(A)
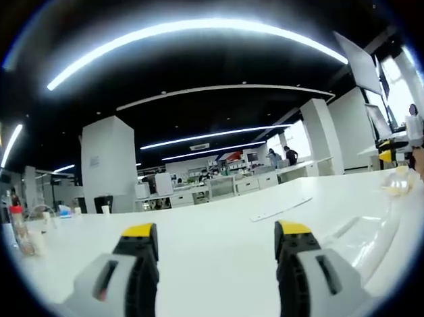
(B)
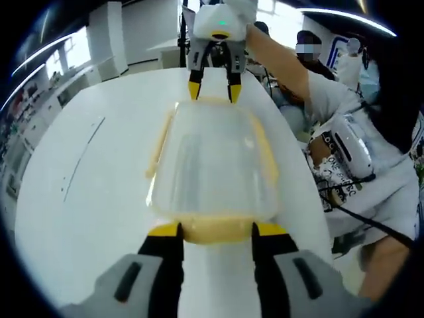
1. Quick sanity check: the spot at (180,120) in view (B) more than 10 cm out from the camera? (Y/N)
Y
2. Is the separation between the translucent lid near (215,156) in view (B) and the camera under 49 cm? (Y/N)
Y
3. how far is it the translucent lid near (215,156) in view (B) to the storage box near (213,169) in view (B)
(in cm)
2.6 cm
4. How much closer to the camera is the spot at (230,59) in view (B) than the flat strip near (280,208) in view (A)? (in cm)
30.7 cm
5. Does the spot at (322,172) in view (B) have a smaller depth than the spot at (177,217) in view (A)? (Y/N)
Y
